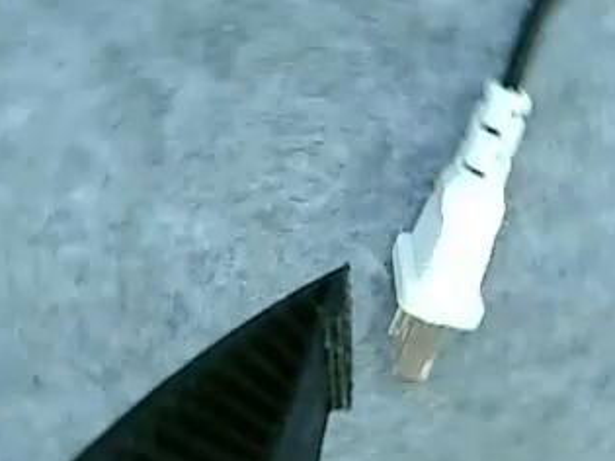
Q: The point at (53, 399) and the point at (77, 137): which one is nearer to the camera?
A: The point at (77, 137)
Q: how far away is the point at (75, 41) from the camera in this shot
Give it in inches.
A: 5.6 in
Q: Judge whether the point at (12, 63) lies more than 10 in away from the camera.
A: No
Q: What's the depth to the point at (122, 452) (inches)?
A: 3.8 in
